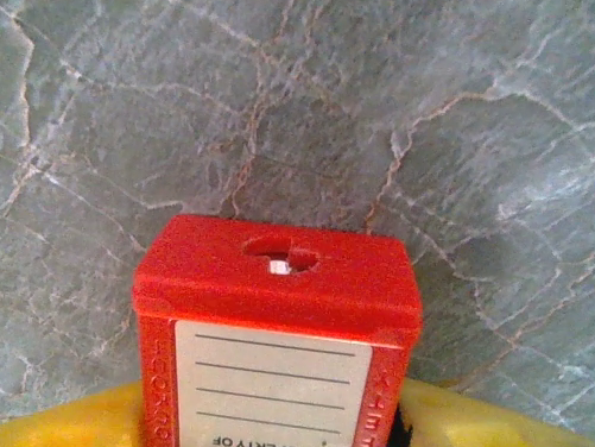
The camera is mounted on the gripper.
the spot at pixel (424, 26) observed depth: 0.063 m
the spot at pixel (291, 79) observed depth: 0.067 m
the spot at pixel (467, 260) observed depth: 0.078 m
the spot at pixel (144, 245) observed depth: 0.081 m
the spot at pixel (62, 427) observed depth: 0.070 m
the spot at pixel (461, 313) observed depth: 0.083 m
